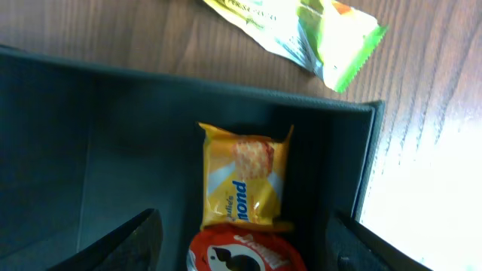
If a laser pointer's dot moved from the yellow packet at [245, 158] to the Apollo packet at [318, 32] on a screen displaying this picture, would it travel right or left?
Answer: Right
With x increasing to the right across the image, is the x-coordinate of the Apollo packet at [318, 32] less than that of the yellow packet at [245, 158]?
Answer: No
